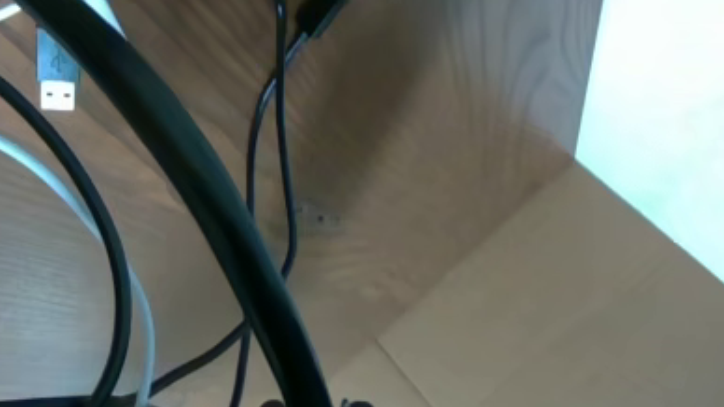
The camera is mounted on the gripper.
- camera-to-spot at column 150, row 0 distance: 9.0 inches
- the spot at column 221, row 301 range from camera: 18.5 inches
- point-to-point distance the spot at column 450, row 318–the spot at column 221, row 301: 20.6 inches
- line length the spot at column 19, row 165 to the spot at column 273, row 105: 5.3 inches
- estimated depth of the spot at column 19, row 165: 9.4 inches
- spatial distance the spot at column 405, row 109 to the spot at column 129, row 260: 8.5 inches
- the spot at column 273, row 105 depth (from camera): 13.0 inches
